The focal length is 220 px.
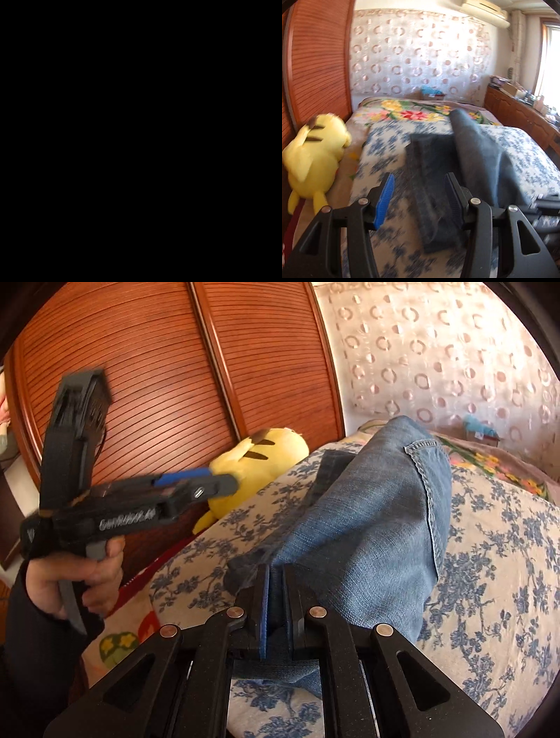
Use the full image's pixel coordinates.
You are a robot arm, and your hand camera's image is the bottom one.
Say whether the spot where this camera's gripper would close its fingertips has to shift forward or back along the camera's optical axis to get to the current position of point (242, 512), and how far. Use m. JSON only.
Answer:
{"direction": "forward", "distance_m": 0.200}

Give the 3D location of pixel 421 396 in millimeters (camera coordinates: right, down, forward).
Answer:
(1274, -1022, 1329)

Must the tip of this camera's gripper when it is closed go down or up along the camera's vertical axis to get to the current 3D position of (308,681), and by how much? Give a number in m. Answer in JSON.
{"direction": "down", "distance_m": 0.067}

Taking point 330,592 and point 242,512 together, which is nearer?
point 330,592

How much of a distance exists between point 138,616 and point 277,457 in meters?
0.635

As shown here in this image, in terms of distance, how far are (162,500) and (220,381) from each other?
0.732 meters

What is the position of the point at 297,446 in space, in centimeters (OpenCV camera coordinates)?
(7.8, -22.6, 68.3)

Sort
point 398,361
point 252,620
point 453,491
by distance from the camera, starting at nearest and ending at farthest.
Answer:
point 252,620 → point 453,491 → point 398,361

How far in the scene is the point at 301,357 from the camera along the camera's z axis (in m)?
0.838

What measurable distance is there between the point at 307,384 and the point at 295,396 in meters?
0.119

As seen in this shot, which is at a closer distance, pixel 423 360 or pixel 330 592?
pixel 330 592

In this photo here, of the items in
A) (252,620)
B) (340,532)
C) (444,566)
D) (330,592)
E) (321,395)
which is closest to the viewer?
(252,620)

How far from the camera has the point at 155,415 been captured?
1.872 ft

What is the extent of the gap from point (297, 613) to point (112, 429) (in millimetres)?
713

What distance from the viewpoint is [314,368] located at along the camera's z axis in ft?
3.031

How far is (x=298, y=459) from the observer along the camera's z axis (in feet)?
2.247

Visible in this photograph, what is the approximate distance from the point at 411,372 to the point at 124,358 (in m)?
1.977

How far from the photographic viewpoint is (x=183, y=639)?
65 millimetres

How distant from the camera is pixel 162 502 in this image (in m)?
0.105

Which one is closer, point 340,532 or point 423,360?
point 340,532

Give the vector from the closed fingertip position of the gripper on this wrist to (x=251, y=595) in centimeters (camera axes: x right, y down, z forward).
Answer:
(-1.1, -0.1, -3.8)

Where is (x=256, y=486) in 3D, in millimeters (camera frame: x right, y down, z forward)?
(-51, -84, 631)

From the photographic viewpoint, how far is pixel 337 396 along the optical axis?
110.4cm

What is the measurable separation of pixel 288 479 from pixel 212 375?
0.582m

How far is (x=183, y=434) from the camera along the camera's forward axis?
0.661 metres

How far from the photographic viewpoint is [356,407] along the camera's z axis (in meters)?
1.884

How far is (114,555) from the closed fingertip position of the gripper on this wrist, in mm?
124
